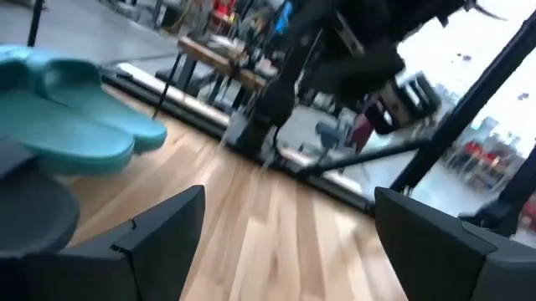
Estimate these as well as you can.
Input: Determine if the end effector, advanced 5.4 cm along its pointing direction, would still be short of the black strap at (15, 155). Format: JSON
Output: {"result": true}
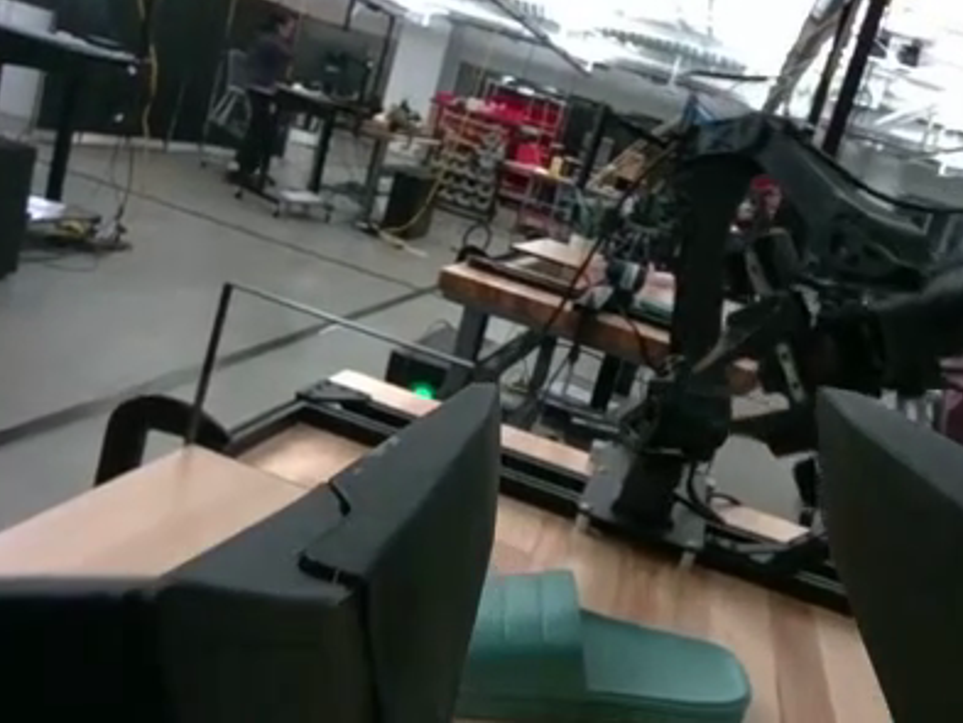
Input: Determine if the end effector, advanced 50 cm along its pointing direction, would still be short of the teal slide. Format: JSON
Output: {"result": false}
